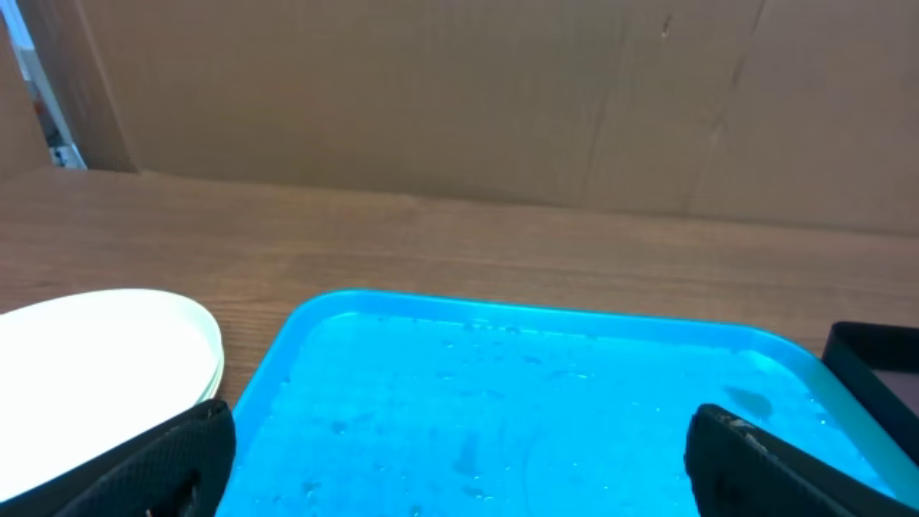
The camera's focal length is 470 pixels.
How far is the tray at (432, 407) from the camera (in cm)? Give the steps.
Physical size: about 41.0 cm
Edge pixels: (239, 403), (856, 403)
Size in pixels = 856 - 239 = 617 px
Distance = focal length * physical size / size in pixels = 470 * 41.0 / 617 = 31.2 cm
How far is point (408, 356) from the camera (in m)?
0.34
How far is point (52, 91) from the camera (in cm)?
61.3
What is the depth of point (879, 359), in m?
0.36
